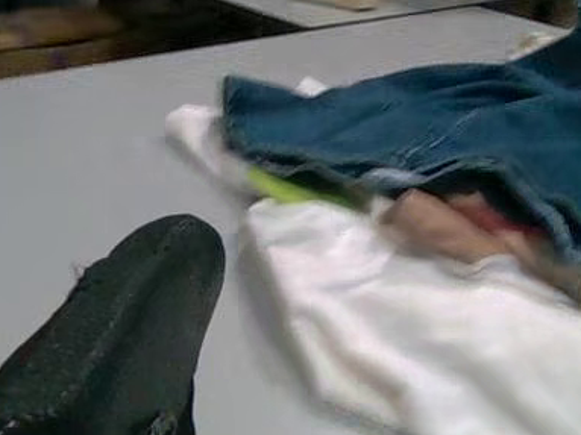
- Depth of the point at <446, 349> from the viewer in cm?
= 23.3
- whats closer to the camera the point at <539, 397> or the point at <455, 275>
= point at <539, 397>
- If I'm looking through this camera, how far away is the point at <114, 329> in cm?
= 6.9
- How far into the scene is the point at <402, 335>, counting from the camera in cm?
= 24.2
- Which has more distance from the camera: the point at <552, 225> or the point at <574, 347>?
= point at <552, 225>
